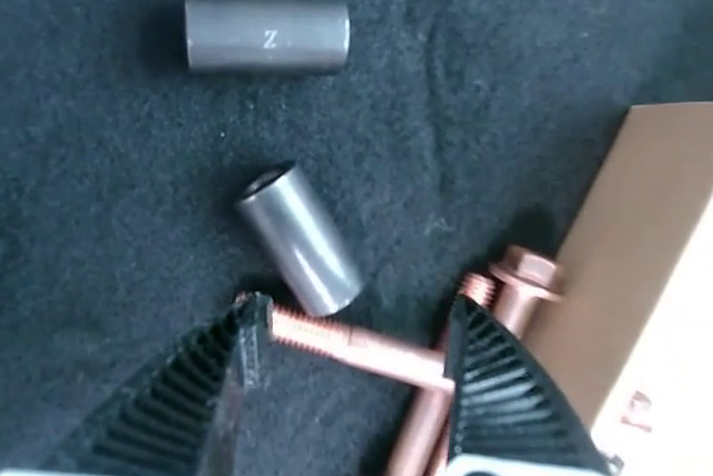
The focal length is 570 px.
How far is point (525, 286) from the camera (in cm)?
16.9
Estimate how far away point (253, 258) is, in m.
0.161
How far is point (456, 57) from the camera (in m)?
0.171
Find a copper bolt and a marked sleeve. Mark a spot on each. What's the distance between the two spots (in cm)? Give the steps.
Copper bolt: at (345, 344), depth ≈ 16.2 cm
Marked sleeve: at (267, 33), depth ≈ 13.4 cm
Gap across the image ≈ 8.1 cm
Depth gap = 16.2 − 13.4 = 2.8 cm
Total distance = √(gap across the image² + depth gap²) = √(8.1² + 2.8²) = 8.6 cm
